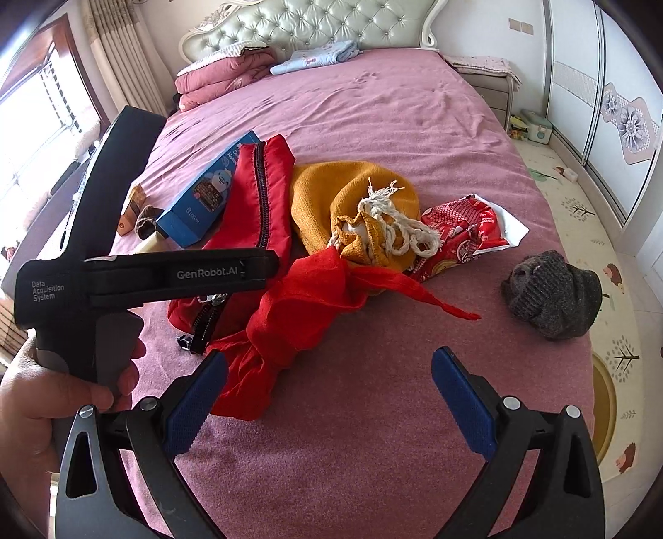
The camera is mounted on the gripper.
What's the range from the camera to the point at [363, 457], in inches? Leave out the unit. 4.3
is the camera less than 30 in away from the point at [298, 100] yes
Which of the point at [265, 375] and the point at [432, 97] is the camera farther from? point at [432, 97]
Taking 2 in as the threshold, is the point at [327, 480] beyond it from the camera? yes
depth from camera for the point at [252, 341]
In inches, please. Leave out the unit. 5.2
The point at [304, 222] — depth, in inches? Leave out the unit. 6.6
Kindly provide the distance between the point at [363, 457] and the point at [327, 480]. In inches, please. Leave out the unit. 0.9
